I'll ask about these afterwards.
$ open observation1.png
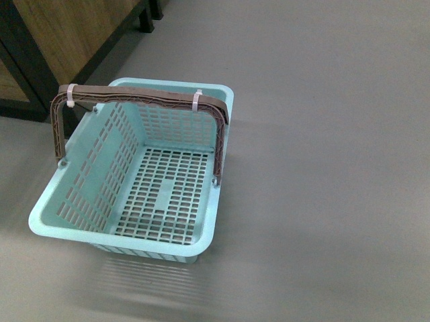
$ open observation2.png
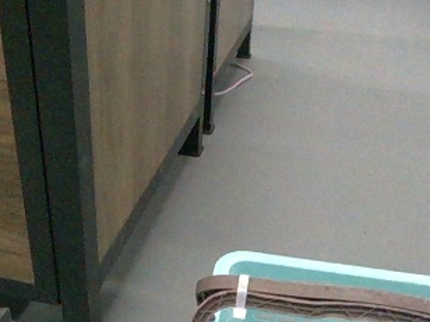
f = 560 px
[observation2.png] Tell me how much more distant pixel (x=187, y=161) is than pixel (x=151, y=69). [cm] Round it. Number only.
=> 45
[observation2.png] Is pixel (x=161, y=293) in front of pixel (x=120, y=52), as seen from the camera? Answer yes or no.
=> No
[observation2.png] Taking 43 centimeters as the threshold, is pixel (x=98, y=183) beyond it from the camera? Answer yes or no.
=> Yes
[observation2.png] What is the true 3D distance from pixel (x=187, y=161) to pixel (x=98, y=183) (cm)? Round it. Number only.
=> 64
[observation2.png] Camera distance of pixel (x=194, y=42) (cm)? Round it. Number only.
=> 118
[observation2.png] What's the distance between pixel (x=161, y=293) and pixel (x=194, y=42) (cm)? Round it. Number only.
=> 56
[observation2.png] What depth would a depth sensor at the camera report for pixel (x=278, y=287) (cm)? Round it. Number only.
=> 45
